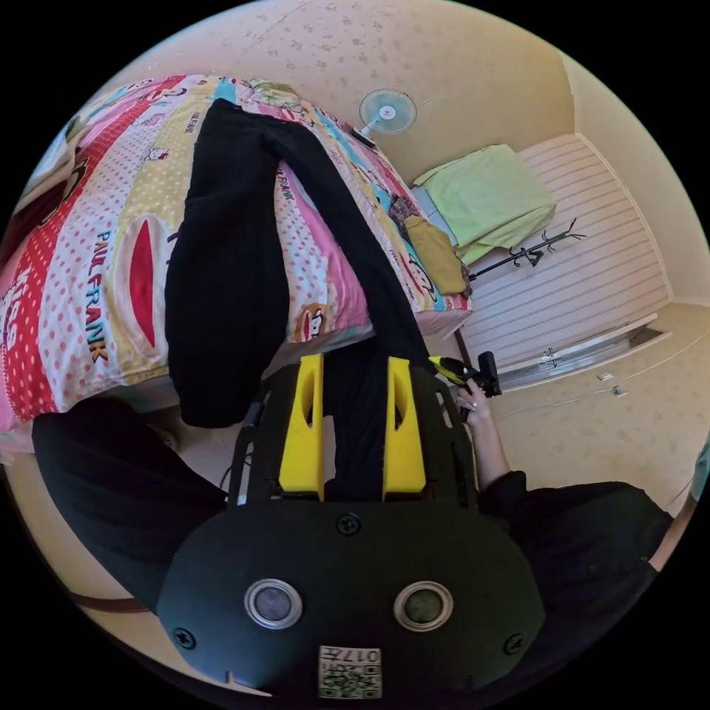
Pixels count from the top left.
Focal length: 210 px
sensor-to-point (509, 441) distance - 975 millimeters.
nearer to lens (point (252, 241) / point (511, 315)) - Point (252, 241).
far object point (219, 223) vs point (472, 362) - Point (472, 362).
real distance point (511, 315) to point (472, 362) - 775 millimeters.
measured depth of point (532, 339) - 1980 millimeters.
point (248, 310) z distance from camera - 278 millimeters.
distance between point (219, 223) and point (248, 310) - 164 millimeters.
